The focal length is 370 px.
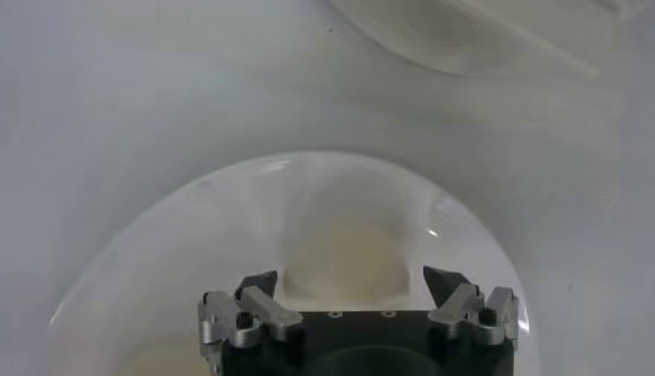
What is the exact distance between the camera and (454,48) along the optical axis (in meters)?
0.257

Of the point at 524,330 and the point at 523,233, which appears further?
the point at 523,233

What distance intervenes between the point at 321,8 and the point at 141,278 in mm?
201

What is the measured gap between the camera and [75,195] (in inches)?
8.41

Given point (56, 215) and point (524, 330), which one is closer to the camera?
point (56, 215)

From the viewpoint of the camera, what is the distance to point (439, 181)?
264 millimetres

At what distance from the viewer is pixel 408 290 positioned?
24.8 cm

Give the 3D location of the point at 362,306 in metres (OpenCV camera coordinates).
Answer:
(0.023, 0.078, 0.242)

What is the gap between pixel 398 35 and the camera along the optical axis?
0.251m

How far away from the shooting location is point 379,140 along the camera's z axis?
25.5 cm

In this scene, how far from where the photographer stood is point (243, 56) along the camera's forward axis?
23.6 cm

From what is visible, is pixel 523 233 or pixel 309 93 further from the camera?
pixel 523 233

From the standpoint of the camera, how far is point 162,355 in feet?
0.700

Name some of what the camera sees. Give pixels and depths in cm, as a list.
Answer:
- baozi [344,260]: 23.8 cm

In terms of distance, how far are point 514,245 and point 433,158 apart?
0.308 ft

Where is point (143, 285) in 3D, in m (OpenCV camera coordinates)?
(-0.101, 0.054, 0.205)

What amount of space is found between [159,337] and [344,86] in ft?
0.631

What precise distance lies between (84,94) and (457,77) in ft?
0.801
